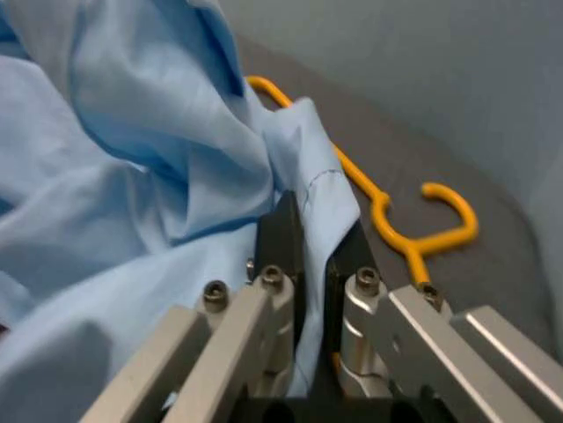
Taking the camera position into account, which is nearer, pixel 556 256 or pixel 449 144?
pixel 556 256

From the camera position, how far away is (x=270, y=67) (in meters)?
0.462

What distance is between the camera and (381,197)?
0.881 feet

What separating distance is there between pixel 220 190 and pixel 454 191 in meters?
0.280

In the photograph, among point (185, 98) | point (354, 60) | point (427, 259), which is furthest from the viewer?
point (354, 60)

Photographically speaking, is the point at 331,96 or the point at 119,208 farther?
the point at 331,96

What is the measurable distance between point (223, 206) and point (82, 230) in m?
0.072

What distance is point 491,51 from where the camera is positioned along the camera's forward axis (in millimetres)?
387

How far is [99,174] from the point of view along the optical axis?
0.500ft

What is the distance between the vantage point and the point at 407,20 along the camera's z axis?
0.428 m

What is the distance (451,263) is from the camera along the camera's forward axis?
244 mm

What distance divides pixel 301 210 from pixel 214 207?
0.047 m

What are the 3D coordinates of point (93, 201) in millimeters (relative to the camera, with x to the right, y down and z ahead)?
(-97, -5, 148)

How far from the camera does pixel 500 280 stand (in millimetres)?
243

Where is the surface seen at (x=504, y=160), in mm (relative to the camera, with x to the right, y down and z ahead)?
(332, -58, 414)

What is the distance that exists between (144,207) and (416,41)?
0.439 m

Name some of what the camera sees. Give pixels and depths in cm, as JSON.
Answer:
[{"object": "light blue shirt", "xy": [133, 177], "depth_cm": 15.7}, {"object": "hook", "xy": [466, 215], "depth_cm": 27.5}]

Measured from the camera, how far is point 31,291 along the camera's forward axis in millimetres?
135
